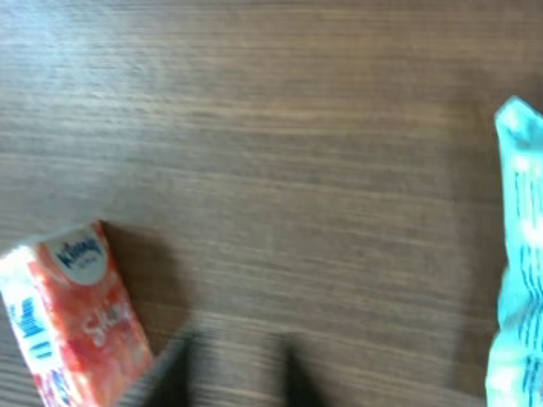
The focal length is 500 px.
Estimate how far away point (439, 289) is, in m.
0.200
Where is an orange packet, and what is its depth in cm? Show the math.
Position in the image: (80, 335)
Endpoints: (20, 347), (131, 304)
Size in the image = sqrt((131 - 20)**2 + (347 - 304)**2) = 119 px
Physical size ~ 4.9 cm
Depth = focal length * physical size / size in the image = 500 * 4.9 / 119 = 20.6 cm
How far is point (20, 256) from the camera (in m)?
0.188
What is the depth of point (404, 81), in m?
0.195
